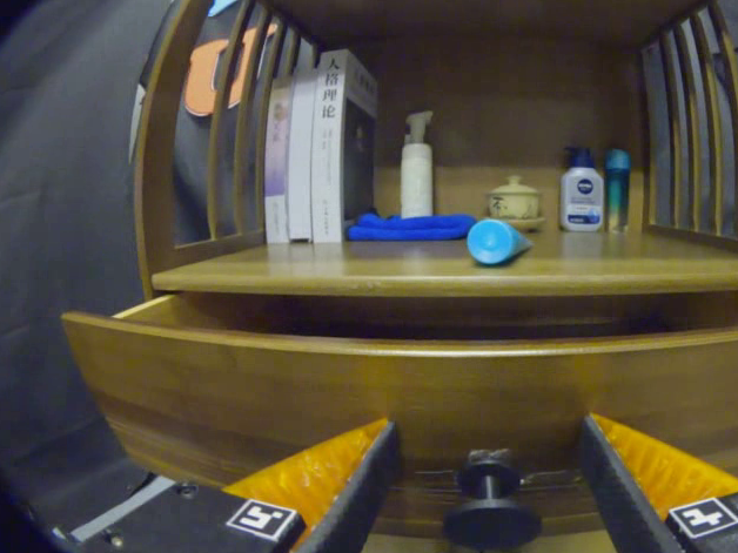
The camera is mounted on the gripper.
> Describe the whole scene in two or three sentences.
A wooden shelf unit with slatted sides holds upright books, a white pump bottle, a blue cloth, a small lidded pot and several toiletries. Below the shelf, a wooden drawer with a dark round knob is pulled open. Two gripper fingers with orange pads and black-and-white markers reach in from the bottom of the view, and dark fabric hangs on the left.
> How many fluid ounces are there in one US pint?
There are 16 US fluid ounces in one US pint.
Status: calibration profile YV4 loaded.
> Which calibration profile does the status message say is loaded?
The loaded calibration profile is YV4.
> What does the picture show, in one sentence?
It shows a gripper in front of an open wooden drawer, beneath a shelf of books and toiletries.
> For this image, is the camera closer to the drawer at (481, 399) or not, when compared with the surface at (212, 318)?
Yes.
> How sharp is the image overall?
Slightly soft and grainy
